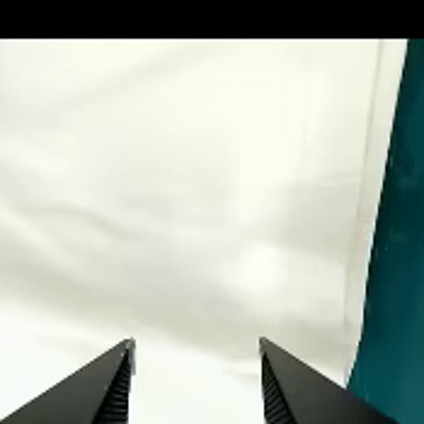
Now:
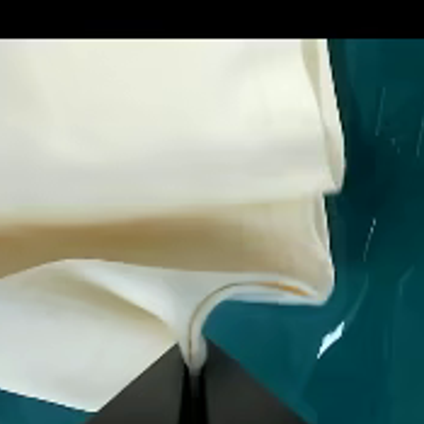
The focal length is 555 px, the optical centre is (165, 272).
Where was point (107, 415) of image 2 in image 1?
on the gripper
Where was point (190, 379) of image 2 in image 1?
on the gripper
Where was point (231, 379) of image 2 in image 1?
on the gripper
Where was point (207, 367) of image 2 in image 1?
on the gripper
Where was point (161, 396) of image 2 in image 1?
on the gripper
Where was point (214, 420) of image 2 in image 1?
on the gripper
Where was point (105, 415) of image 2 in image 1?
on the gripper
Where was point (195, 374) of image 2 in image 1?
on the gripper
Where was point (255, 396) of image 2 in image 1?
on the gripper
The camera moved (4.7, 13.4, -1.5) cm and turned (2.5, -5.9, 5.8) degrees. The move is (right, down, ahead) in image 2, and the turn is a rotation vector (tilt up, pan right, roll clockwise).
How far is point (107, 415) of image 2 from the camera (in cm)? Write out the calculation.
Match in image 1: it moves with the camera, so can't triangulate
Depth ~ 11.5 cm
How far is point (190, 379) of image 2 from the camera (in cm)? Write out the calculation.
Match in image 1: it moves with the camera, so can't triangulate
Depth ~ 13.8 cm
